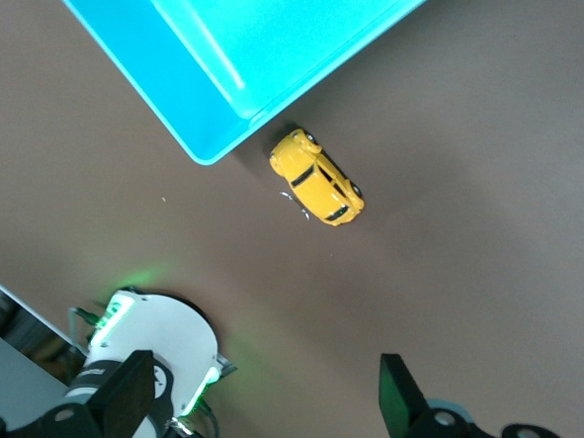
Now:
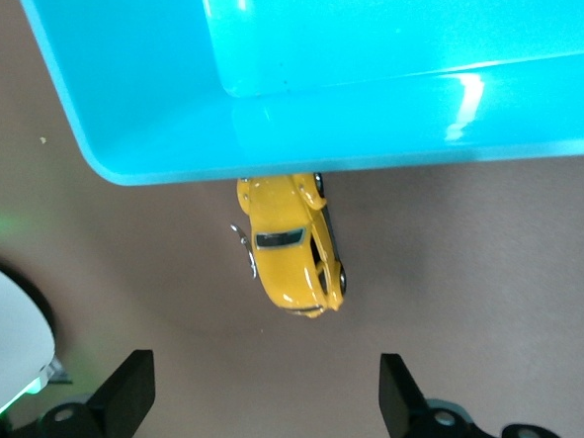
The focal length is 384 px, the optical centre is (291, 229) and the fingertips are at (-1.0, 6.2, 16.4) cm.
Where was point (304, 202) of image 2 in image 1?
[307, 151]
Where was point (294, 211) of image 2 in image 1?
[303, 158]
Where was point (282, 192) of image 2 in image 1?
[293, 152]
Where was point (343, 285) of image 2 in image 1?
[358, 193]
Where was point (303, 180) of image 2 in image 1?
[300, 139]
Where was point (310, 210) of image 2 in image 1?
[313, 154]
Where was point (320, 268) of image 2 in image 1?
[333, 182]
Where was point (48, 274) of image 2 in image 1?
[198, 290]
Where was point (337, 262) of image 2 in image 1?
[346, 179]
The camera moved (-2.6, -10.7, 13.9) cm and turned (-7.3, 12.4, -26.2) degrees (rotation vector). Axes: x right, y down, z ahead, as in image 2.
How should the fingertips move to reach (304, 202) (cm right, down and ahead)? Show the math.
Same point in image 1: (307, 151)
Lens distortion: small
Corrected for the turn = (307, 151) rotated by (7.3, -12.4, 26.2) degrees = (271, 96)
Parallax in y = 96 − 202 = -106 px
Pixels from centre = 96 − 229 = -133 px
Depth = (focal length × move down − pixels from centre × move ahead) / parallax = (384 × (-10.7) − (-133) × 13.9) / (-106) = (-4108.8 − (-1848.7)) / (-106) = -2260.1 / (-106) = 21.3 cm
Right of the camera = (x − centre x) × depth / focal length = (304 − 291) × 21.3 / 384 = 0.7 cm
Down from the camera = (y − centre y) × depth / focal length = (202 − 229) × 21.3 / 384 = -1.5 cm
Offset = (right, down, depth) − fingertips = (0.7, -1.5, 21.3) − (-1.0, 6.2, 16.4) = (1.7, -7.7, 4.9) cm
If I closed now, would that point be between the fingertips? no
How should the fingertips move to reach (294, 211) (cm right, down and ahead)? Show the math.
Same point in image 1: (303, 158)
Lens distortion: small
Corrected for the turn = (303, 158) rotated by (7.3, -12.4, 26.2) degrees = (264, 101)
Parallax in y = 101 − 211 = -110 px
Pixels from centre = 101 − 229 = -128 px
Depth = (focal length × move down − pixels from centre × move ahead) / parallax = (384 × (-10.7) − (-128) × 13.9) / (-110) = (-4108.8 − (-1779.2)) / (-110) = -2329.6 / (-110) = 21.2 cm
Right of the camera = (x − centre x) × depth / focal length = (294 − 291) × 21.2 / 384 = 0.2 cm
Down from the camera = (y − centre y) × depth / focal length = (211 − 229) × 21.2 / 384 = -1.0 cm
Offset = (right, down, depth) − fingertips = (0.2, -1.0, 21.2) − (-1.0, 6.2, 16.4) = (1.2, -7.2, 4.8) cm
If I closed now, would that point be between the fingertips? no
